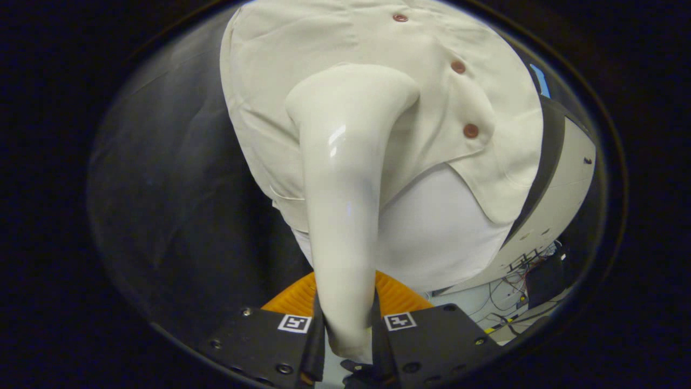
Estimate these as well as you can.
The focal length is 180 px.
Depth reading at the glossy white plastic garment steamer at (345,178)?
Answer: around 3.4 in
Guess how far the surface at (252,230) is from the lens.
Answer: around 14.5 in
Quick one: depth of the surface at (334,214)?
Answer: around 3.4 in
How far does the camera sit from the surface at (407,227)?
Answer: around 7.4 in
